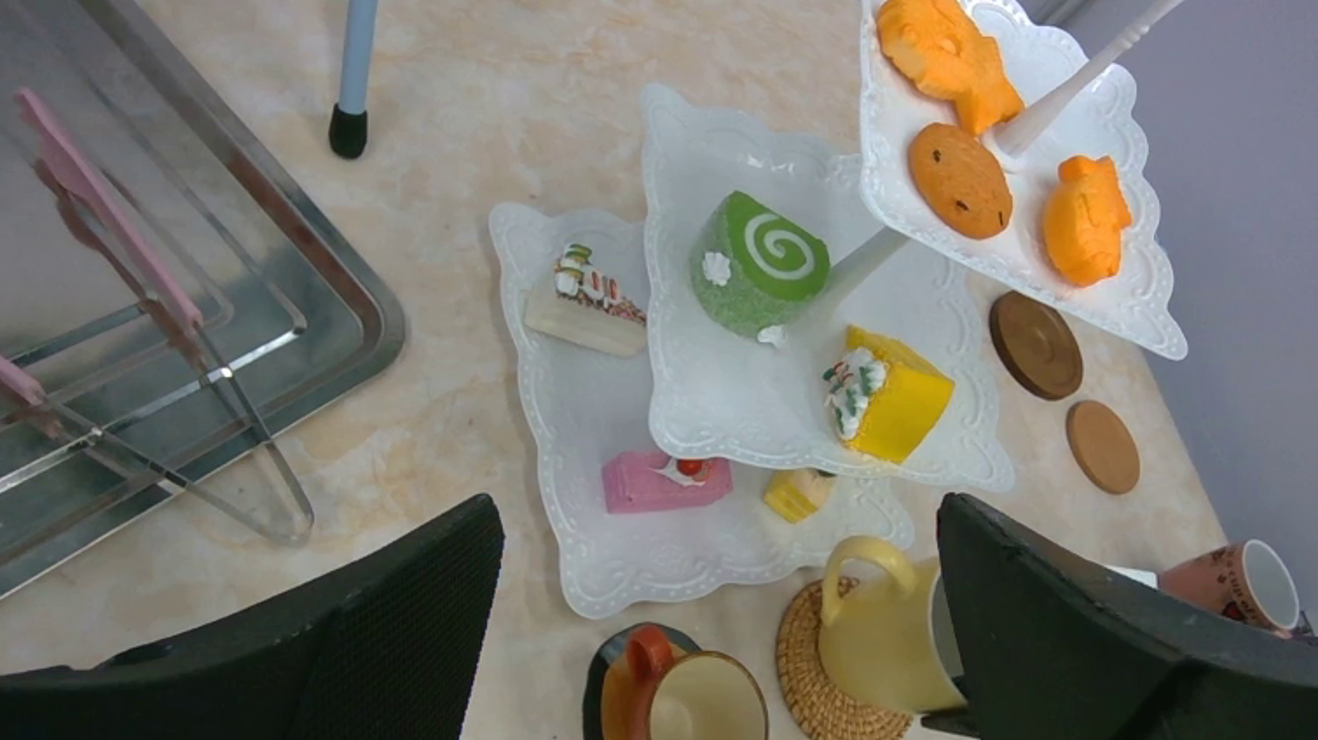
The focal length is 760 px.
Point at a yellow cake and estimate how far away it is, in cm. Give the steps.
Location: (889, 388)
Edges: (828, 371), (934, 424)
Span in the image = √((934 − 828)² + (424 − 371)²) = 119 px
Real span ≈ 5.3 cm
Depth = focal length × real span / span in the image = 760 × 5.3 / 119 = 33.8 cm
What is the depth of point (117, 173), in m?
0.366
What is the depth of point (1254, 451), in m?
0.773
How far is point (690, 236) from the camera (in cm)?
34.7
